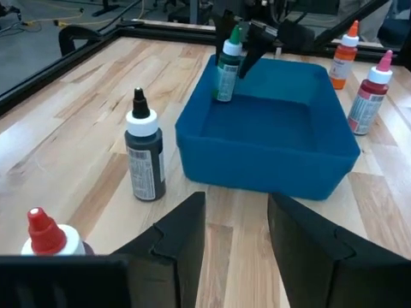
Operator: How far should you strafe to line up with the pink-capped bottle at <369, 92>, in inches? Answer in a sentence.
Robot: For the fingers to line up with the pink-capped bottle at <369, 92>, the hand should shift 8.0 inches to the right.
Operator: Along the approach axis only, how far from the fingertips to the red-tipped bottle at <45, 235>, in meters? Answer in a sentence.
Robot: The along-axis distance from the fingertips to the red-tipped bottle at <45, 235> works out to 0.012 meters.
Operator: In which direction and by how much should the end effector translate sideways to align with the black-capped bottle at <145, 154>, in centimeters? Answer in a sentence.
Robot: Lining my fingers up with the black-capped bottle at <145, 154> takes a sideways move of 7.3 centimeters to the left.
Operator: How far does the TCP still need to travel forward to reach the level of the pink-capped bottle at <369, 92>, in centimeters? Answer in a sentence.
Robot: The pink-capped bottle at <369, 92> lies ahead of the gripper tips, along the gripper axis, by 28.8 centimeters.
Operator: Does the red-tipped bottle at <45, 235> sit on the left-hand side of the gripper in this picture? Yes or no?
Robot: yes
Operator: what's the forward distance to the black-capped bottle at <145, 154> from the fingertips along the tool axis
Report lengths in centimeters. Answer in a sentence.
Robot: Counting only the direction the gripper points, the black-capped bottle at <145, 154> is ahead of the jaw tips by 14.4 centimeters.
